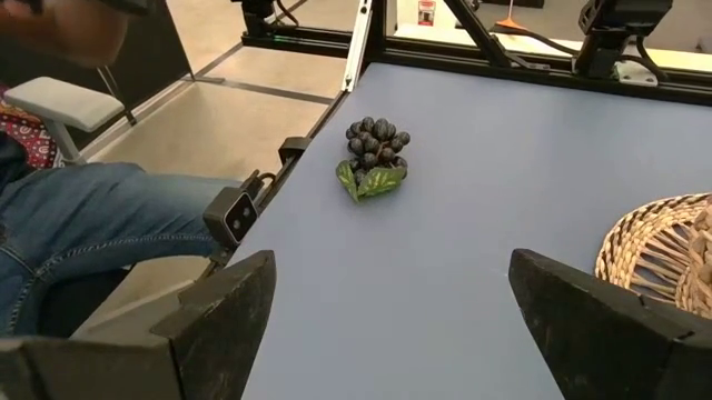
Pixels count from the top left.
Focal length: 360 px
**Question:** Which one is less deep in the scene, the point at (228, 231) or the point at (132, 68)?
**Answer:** The point at (228, 231)

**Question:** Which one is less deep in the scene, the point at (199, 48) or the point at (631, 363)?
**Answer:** The point at (631, 363)

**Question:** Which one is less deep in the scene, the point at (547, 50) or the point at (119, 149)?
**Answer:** The point at (547, 50)

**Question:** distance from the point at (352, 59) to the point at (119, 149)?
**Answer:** Approx. 182.5 cm

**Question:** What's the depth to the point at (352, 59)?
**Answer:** Approx. 58.8 cm

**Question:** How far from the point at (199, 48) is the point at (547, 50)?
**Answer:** Approx. 275.7 cm

